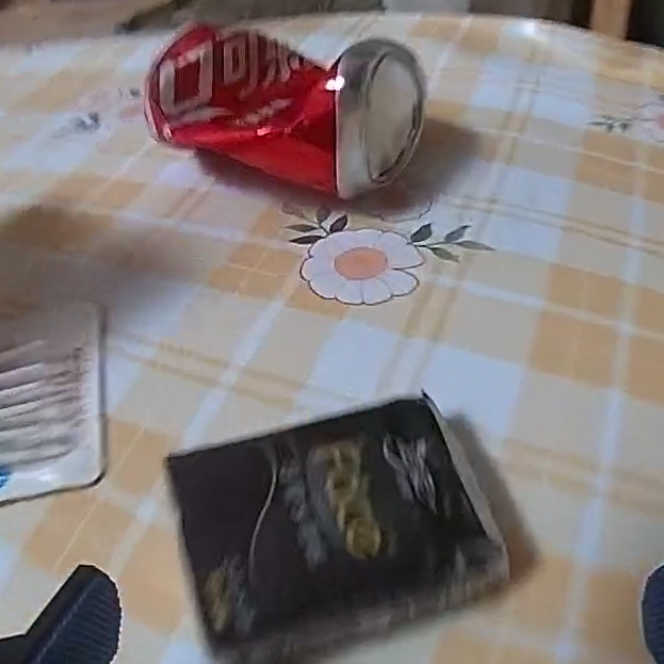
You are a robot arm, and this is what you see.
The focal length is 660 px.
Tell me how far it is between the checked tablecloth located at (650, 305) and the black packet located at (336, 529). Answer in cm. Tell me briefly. Roughly 12.9 centimeters in a straight line.
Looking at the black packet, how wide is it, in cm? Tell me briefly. 6.4 centimeters
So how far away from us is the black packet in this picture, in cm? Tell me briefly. Maybe 13.0 centimeters.
